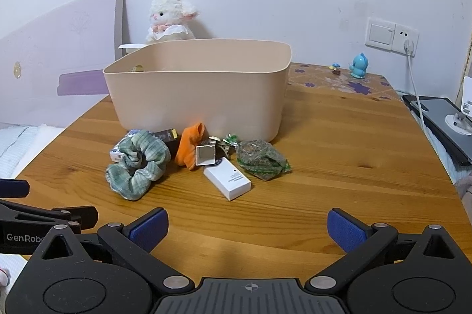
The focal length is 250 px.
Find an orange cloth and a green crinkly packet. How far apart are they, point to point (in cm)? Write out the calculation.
Orange cloth: pixel (190, 145), depth ≈ 32.6 cm
Green crinkly packet: pixel (261, 160), depth ≈ 30.9 cm
Offset in the image plane ≈ 9.7 cm
Depth offset = 32.6 − 30.9 = 1.7 cm
Total distance = √(offset in the image plane² + depth offset²) = √(9.7² + 1.7²) = 9.8 cm
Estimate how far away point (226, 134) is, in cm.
36.0
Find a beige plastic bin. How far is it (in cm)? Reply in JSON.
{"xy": [200, 92], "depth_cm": 31.8}
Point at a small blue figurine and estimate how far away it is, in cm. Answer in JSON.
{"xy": [358, 66], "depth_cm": 62.7}
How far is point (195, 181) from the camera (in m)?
0.318
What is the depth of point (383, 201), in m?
0.285
